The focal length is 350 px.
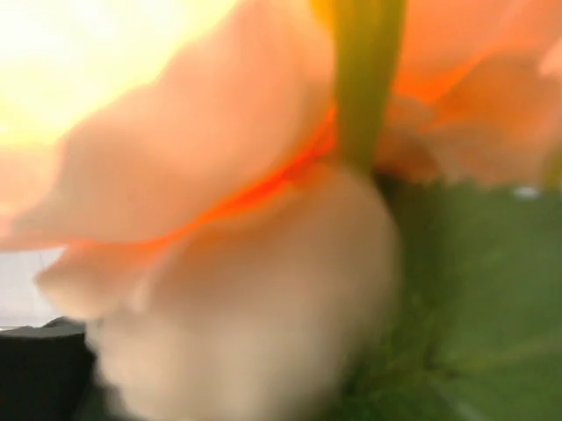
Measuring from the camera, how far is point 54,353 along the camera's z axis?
0.051 metres

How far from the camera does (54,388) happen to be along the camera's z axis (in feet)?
0.183

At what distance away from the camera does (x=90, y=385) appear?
0.197 feet
